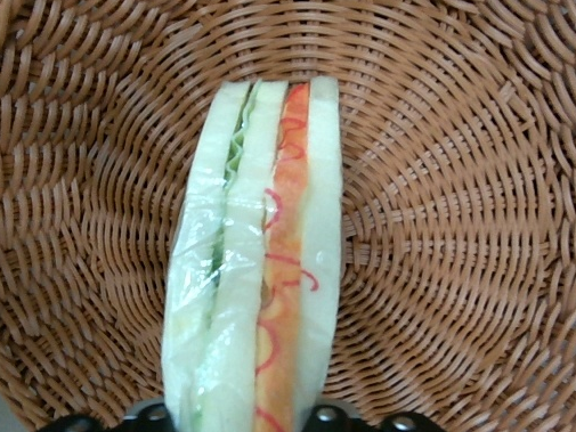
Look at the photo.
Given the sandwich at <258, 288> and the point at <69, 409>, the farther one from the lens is the point at <69, 409>.
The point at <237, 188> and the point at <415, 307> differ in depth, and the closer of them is the point at <237, 188>.
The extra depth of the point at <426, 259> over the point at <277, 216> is 74 mm.
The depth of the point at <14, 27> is 158 mm.
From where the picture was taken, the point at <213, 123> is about 146 mm away.
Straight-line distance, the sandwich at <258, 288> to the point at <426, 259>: 109 mm.
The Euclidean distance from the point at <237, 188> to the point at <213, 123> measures 28 mm.
